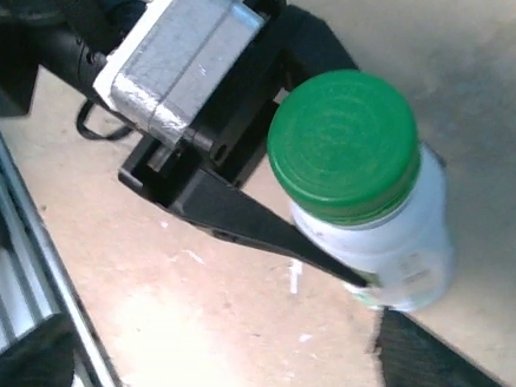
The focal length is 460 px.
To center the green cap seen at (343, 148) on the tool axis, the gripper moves 1.2in right and 1.0in up.
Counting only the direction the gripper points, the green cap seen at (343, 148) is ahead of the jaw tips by 1.5in.
